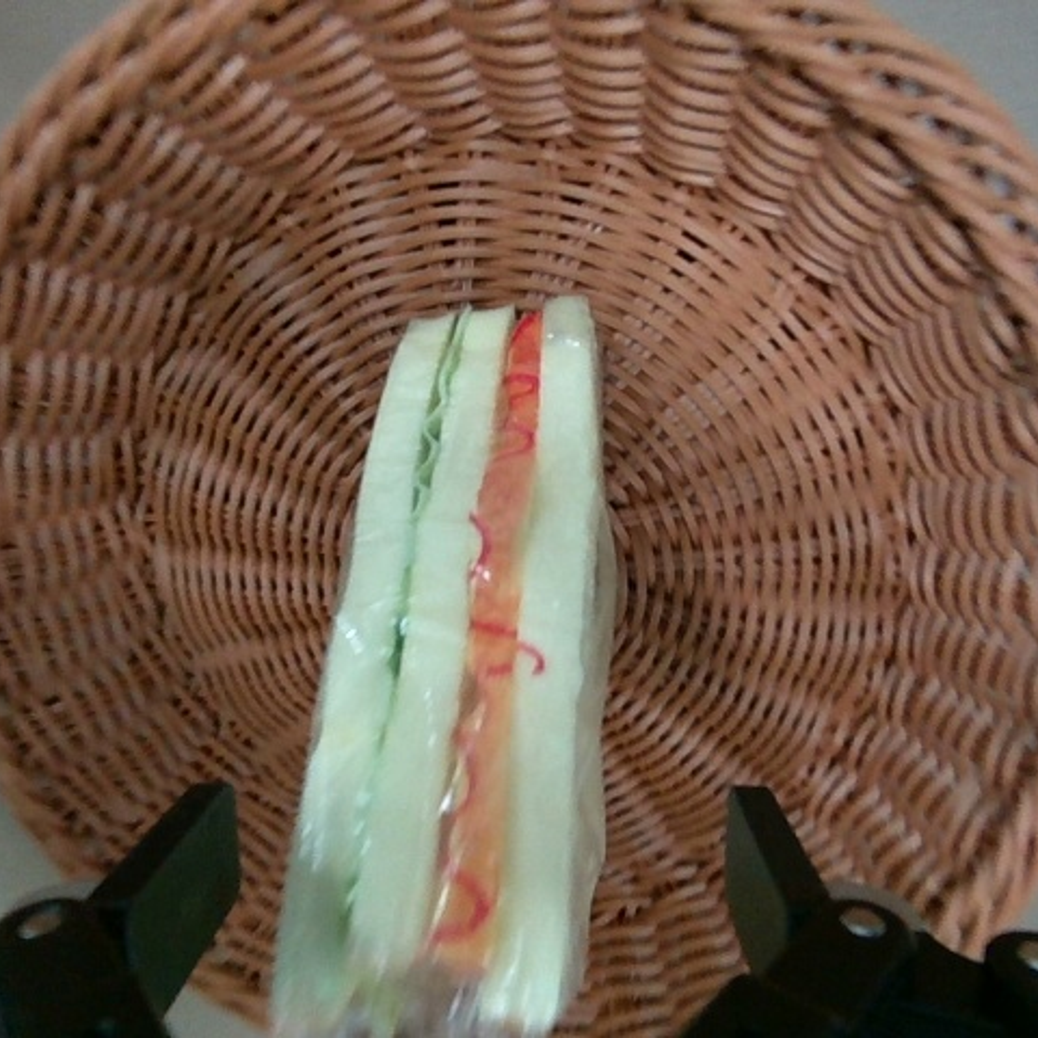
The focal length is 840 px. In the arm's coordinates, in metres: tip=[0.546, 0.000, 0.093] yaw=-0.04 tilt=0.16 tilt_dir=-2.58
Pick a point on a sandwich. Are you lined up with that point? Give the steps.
Sandwich: pixel (472, 690)
Going straight down, the gripper lands at: (488, 798)
Offset right in the picture ≈ -0.001 m
Offset up in the picture ≈ 0.025 m
Picture right, in the arm's axes = (cos(yaw), sin(yaw)) = (cos(-0.04), sin(-0.04)) = (0.999, -0.040)
Picture up, in the arm's axes = (-sin(yaw), cos(yaw)) = (0.040, 0.999)
Move = offset right * picture right + offset up * picture up = -0.001 * (0.999, -0.040) + 0.025 * (0.040, 0.999) = (0.000, 0.025) m
Target = tip + move = (0.546, 0.000) + (0.000, 0.025) = (0.546, 0.025) m
Length of the move = sqrt(0.000^2 + 0.025^2) = 0.025 m
Lined up (within 0.02 m)? 0.025 >= 0.02, so no
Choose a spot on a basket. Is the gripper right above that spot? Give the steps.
Basket: pixel (892, 433)
Going straight down, the gripper lands at: (488, 798)
Offset right in the picture ≈ 0.091 m
Offset up in the picture ≈ 0.061 m
Picture right, in the arm's axes = (cos(yaw), sin(yaw)) = (cos(-0.04), sin(-0.04)) = (0.999, -0.040)
Picture up, in the arm's axes = (-sin(yaw), cos(yaw)) = (0.040, 0.999)
Move = offset right * picture right + offset up * picture up = 0.091 * (0.999, -0.040) + 0.061 * (0.040, 0.999) = (0.093, 0.057) m
Target = tip + move = (0.546, 0.000) + (0.093, 0.057) = (0.639, 0.057) m
Length of the move = sqrt(0.093^2 + 0.057^2) = 0.109 m
Lined up (within 0.02 m)? 0.109 >= 0.02, so no
